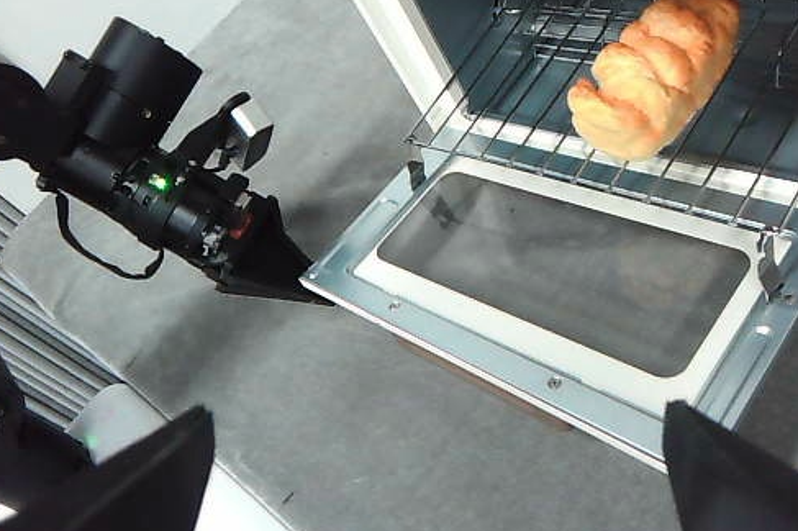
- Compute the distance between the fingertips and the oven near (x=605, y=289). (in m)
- 0.356 m.
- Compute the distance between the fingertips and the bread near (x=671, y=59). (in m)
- 0.310 m.
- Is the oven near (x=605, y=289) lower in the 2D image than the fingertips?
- No.
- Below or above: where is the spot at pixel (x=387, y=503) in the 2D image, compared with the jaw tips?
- Below.
